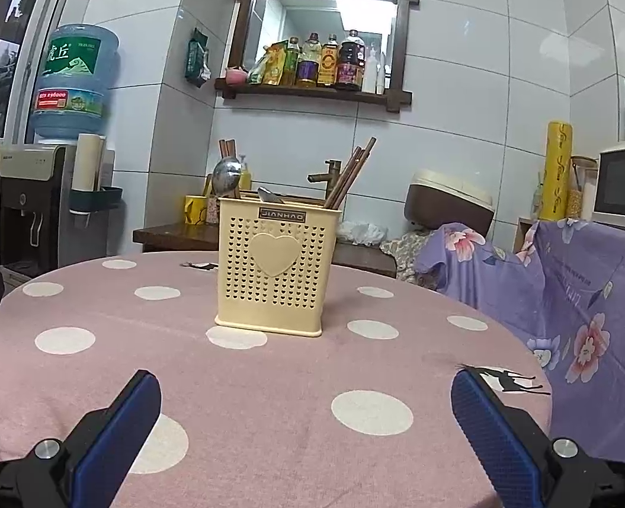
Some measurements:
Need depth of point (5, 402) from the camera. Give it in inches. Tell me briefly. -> 7.4 inches from the camera.
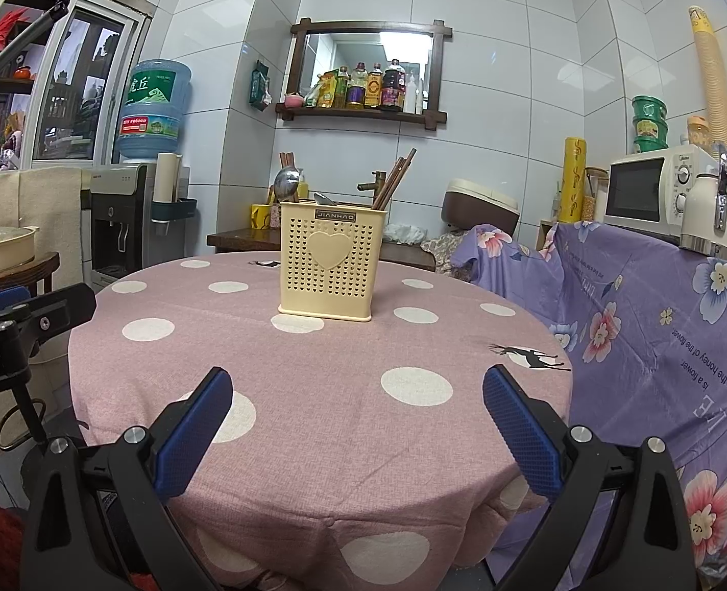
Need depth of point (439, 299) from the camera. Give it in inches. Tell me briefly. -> 23.3 inches from the camera.
